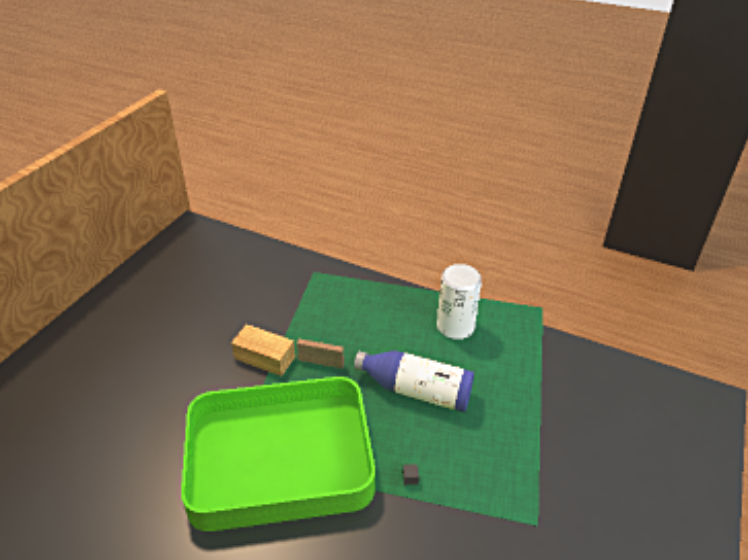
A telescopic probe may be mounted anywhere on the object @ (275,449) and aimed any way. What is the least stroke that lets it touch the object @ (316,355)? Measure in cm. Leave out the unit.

5.7

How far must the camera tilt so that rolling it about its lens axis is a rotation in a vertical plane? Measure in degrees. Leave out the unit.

42

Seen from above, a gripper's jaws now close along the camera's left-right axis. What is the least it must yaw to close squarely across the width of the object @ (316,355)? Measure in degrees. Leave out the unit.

77

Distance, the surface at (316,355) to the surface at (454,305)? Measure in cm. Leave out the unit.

24.3

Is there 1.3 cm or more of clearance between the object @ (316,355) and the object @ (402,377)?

yes

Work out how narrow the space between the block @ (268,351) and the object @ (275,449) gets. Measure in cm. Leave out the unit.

5.4

